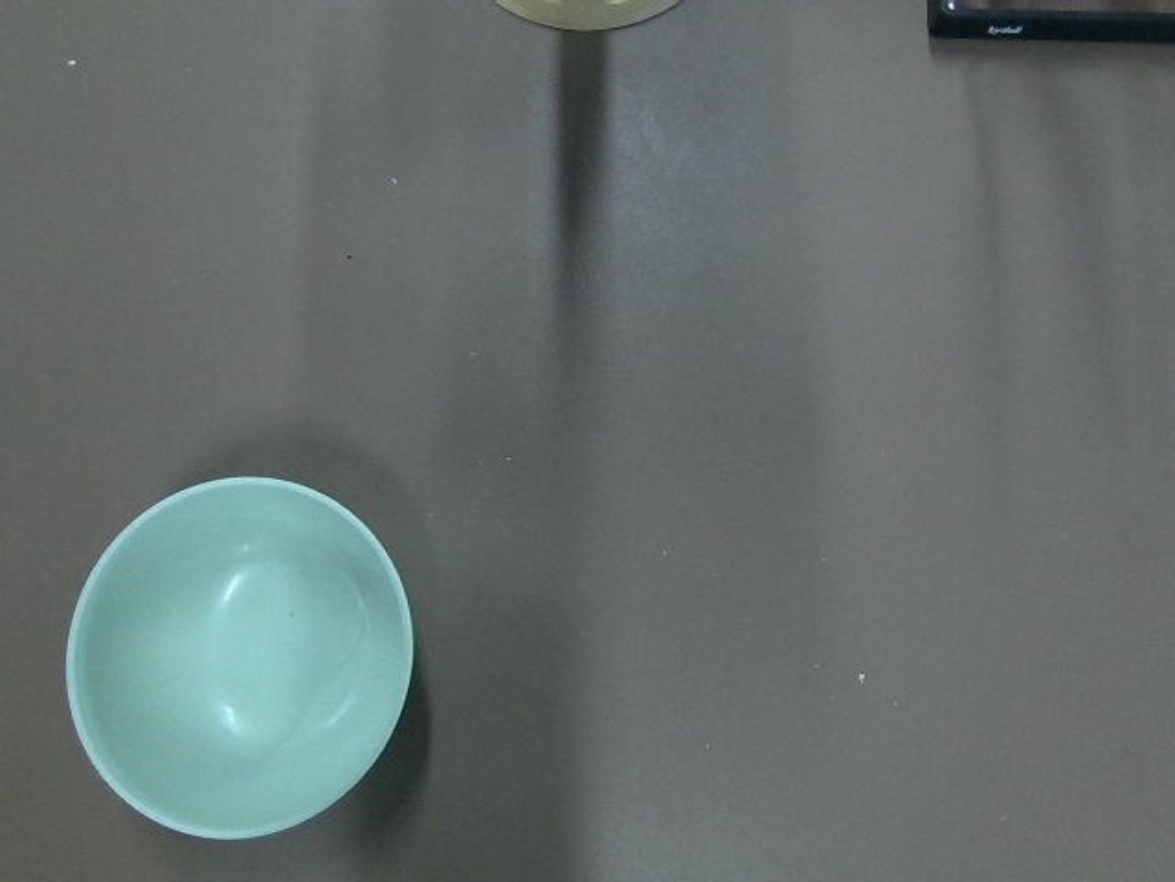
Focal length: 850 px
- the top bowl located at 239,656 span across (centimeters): 13.4
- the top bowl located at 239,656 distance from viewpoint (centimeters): 37.4
